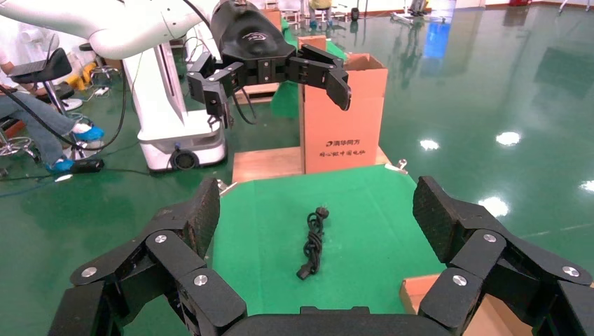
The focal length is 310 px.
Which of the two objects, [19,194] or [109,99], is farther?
[109,99]

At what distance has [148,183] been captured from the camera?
208.2cm

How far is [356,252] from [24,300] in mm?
1576

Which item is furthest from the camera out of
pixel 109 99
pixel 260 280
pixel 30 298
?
pixel 109 99

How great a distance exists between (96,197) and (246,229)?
1682 millimetres

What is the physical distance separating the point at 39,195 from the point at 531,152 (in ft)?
10.974

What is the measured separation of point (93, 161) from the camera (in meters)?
2.187

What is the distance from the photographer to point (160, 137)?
76.10 inches

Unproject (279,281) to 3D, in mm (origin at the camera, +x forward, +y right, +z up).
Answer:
(642, -42, -232)

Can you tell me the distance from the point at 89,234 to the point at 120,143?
109.3 cm

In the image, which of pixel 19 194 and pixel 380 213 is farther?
pixel 19 194

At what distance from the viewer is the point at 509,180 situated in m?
1.859

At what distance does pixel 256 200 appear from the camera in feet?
2.826

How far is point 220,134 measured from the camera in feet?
6.945

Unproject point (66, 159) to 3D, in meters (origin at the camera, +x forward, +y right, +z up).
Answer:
(2.163, -1.664, 0.082)

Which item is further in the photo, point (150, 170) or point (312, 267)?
point (150, 170)

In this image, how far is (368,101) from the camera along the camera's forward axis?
143.0 centimetres

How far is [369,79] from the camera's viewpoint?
1.366m

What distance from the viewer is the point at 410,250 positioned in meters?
0.697

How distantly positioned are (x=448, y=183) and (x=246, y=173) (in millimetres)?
1268

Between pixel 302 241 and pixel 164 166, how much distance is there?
1.675 metres

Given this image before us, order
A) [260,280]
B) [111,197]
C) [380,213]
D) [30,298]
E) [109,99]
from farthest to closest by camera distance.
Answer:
[109,99], [111,197], [30,298], [380,213], [260,280]

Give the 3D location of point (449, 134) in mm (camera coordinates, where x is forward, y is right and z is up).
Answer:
(2334, 1153, 287)
